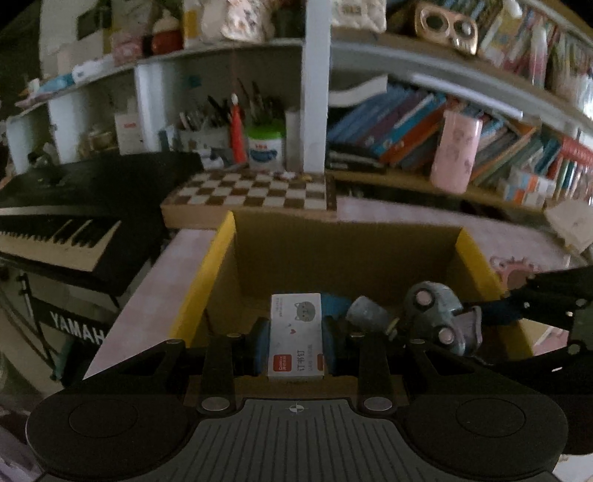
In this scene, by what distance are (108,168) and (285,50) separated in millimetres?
537

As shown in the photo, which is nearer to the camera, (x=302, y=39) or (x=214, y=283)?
(x=214, y=283)

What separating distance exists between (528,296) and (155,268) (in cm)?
41.6

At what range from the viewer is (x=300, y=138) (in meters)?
0.49

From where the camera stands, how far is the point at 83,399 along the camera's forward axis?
0.160ft

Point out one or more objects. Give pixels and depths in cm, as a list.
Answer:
- open yellow cardboard box (219, 256): 21.8 cm
- checkerboard box (256, 193): 43.2 cm
- black Yamaha keyboard (63, 230): 40.2 cm
- pink cup (456, 152): 44.7 cm
- small white staple box (295, 336): 13.1 cm

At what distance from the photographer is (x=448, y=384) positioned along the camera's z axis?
61mm

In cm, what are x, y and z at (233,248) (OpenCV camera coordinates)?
(-6.2, -0.7, 26.0)

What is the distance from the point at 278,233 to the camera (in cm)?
26.2

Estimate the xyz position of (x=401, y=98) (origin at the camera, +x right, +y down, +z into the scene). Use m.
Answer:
(0.211, -0.323, 0.475)

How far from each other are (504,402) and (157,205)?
488 mm

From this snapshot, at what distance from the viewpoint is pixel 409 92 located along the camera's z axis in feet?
1.52

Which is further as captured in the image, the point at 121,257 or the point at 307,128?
the point at 307,128

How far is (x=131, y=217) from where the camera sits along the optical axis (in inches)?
16.05

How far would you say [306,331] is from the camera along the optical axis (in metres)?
0.13

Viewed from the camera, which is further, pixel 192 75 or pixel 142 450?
pixel 192 75

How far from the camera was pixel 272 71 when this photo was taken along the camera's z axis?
0.61 meters

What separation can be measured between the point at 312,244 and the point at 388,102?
412 millimetres
